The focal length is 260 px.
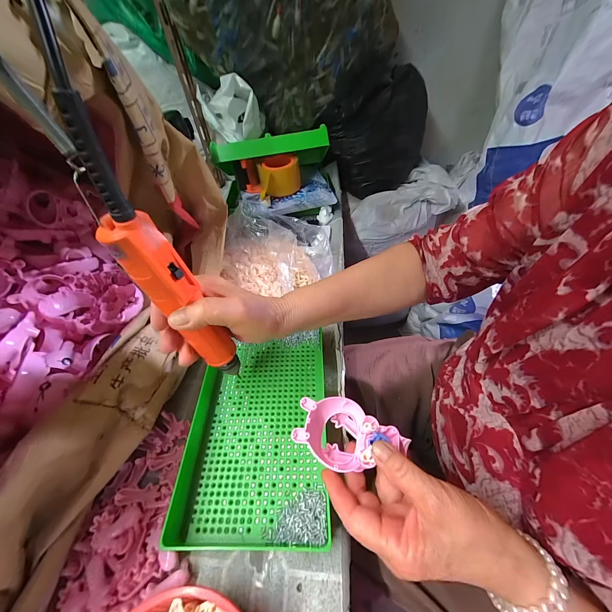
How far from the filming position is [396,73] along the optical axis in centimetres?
57.7

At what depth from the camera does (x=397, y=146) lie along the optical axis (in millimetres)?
618

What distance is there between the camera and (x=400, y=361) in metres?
0.415

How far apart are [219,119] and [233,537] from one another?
2.322 ft

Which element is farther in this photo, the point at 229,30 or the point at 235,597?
the point at 229,30

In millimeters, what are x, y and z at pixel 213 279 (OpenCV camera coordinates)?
(-86, -25, 243)

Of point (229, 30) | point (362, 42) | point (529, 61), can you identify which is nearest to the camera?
point (229, 30)

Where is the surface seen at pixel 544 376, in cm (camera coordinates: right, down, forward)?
(19.4, 5.8, 21.3)

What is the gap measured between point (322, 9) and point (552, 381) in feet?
2.040

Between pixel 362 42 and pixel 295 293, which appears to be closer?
pixel 295 293

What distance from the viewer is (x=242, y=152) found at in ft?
1.670

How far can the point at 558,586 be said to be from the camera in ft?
0.545

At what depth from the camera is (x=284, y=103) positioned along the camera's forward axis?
0.528m

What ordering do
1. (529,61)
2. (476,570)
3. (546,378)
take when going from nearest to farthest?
1. (476,570)
2. (546,378)
3. (529,61)

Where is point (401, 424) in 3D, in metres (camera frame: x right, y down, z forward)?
(0.147, 0.182, 0.400)

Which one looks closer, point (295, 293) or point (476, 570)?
point (476, 570)

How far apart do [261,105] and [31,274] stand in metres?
0.529

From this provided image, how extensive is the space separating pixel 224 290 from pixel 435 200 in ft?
2.105

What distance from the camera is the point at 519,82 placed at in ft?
2.049

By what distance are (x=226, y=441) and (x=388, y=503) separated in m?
0.176

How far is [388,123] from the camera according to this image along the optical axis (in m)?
0.600

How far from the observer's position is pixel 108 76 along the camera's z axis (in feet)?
0.790

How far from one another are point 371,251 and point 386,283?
16.89 inches
